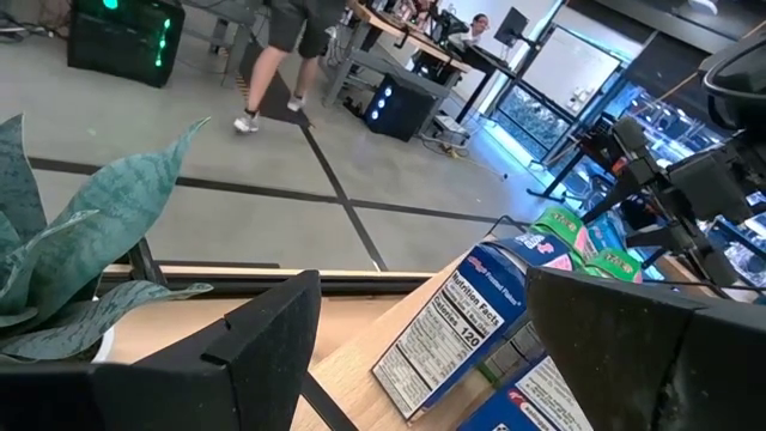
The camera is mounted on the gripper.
Forward distance along the approach axis, fingertips to the box near (456, 329)? (in inches)
Answer: 3.3 inches.
vertical offset, wrist-cam image, gripper line to the box near (456, 329)
(in inches)
Answer: Down: 3.0 inches.
Exercise: find the lateral displacement from the fingertips to the box near (456, 329). (in inches)
Answer: Right: 1.1 inches.
